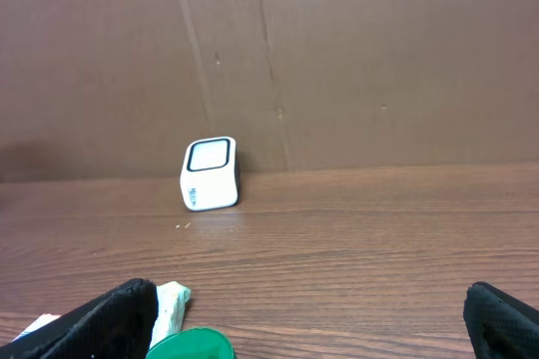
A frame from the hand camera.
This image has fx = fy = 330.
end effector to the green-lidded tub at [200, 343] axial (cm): 7
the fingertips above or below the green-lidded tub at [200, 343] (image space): above
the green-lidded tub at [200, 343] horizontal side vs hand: left
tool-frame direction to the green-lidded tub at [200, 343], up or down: down
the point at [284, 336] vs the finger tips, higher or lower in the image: lower
